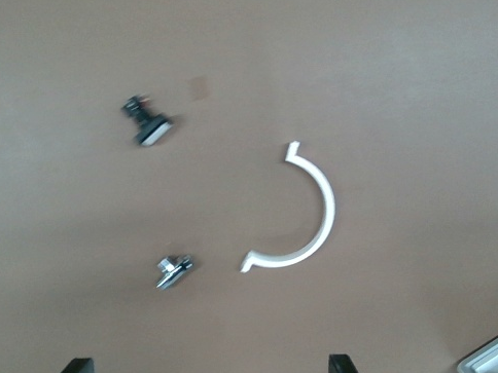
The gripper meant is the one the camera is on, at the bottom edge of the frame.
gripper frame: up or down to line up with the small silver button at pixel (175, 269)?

You'd move down.

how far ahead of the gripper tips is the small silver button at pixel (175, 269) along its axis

It's 409 millimetres.

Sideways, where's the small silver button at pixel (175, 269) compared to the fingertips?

Approximately 82 millimetres left.

